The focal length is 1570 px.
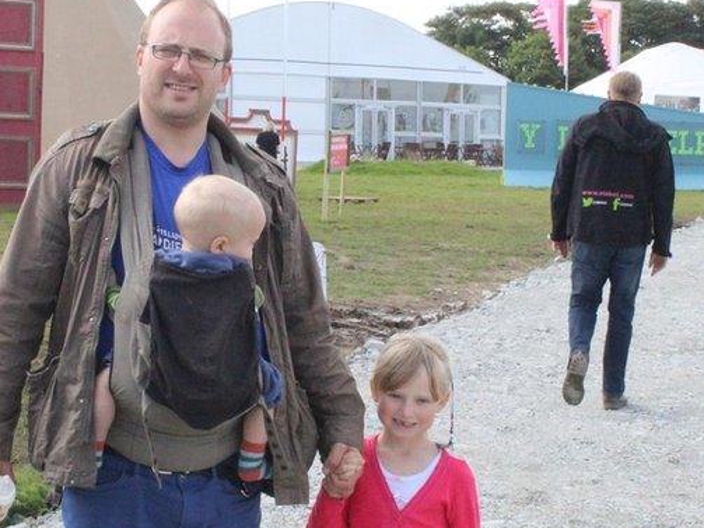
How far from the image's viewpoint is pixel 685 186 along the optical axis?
130 ft

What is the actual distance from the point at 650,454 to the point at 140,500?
5.12m

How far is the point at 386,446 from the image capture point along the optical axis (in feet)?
11.9

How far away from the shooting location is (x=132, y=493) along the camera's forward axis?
3.10m

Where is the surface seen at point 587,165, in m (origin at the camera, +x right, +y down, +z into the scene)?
(1.32, -0.55, 8.91)

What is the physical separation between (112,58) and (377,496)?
22.4m

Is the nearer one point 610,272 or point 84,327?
point 84,327

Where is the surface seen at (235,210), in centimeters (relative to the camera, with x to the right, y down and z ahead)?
(-22, -10, 295)

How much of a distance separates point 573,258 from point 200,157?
19.7 feet

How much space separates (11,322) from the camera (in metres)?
3.10

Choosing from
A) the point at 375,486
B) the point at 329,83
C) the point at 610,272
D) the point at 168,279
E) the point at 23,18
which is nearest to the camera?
the point at 168,279

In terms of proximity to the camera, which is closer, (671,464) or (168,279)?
(168,279)

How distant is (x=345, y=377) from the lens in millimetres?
3395

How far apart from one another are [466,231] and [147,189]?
769 inches

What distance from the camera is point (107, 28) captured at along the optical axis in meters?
25.4

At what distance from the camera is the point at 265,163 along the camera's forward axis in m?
3.31

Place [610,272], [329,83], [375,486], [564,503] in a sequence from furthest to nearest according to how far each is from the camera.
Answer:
[329,83] → [610,272] → [564,503] → [375,486]

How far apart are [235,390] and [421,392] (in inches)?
27.5

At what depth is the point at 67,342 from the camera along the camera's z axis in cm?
305

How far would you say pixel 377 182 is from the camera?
126 ft

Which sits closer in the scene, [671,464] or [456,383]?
[671,464]

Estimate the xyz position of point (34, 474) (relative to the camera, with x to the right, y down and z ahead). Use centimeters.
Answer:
(-138, 91, 678)

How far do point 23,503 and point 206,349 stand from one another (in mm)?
3689
